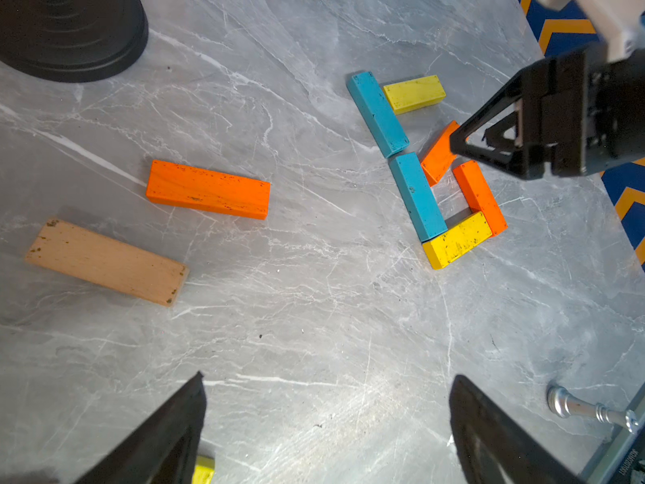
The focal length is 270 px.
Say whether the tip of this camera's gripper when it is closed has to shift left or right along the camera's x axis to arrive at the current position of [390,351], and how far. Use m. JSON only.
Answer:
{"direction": "right", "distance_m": 0.062}

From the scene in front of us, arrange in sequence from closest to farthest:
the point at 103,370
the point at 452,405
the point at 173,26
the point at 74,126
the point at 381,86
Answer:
1. the point at 452,405
2. the point at 103,370
3. the point at 74,126
4. the point at 173,26
5. the point at 381,86

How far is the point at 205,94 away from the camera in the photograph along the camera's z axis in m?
0.25

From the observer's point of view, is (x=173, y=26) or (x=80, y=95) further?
(x=173, y=26)

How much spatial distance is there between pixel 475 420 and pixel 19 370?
0.824 ft

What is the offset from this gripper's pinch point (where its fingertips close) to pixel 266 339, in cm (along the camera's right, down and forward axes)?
(-4.8, 2.5, 12.7)

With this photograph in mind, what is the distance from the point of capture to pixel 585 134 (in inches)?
5.97

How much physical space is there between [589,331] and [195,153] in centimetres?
52.5

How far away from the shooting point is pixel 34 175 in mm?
195

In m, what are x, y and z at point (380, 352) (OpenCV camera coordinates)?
(0.055, 0.097, 0.254)

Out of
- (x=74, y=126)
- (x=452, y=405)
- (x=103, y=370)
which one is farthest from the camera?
(x=74, y=126)

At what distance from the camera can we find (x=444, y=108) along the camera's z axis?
351 millimetres

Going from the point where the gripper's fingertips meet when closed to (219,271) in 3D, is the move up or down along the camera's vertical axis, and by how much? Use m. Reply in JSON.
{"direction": "up", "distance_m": 0.027}

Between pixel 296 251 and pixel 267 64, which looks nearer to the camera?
pixel 296 251

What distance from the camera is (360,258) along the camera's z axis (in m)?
0.27

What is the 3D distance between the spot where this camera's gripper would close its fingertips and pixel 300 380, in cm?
14.3

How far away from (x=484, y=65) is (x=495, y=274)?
0.30 m

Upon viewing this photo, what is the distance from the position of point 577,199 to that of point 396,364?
40.4 centimetres

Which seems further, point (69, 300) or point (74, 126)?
point (74, 126)

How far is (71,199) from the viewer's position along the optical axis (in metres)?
0.20

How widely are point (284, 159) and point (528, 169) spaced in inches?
7.70

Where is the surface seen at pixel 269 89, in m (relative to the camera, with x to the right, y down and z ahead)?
(-0.053, -0.142, 0.270)

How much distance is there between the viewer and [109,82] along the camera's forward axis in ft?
0.73

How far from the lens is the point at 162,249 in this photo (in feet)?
0.69

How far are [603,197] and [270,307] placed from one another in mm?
572

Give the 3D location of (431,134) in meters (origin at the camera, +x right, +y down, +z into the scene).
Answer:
(0.138, -0.126, 0.334)

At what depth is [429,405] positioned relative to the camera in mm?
260
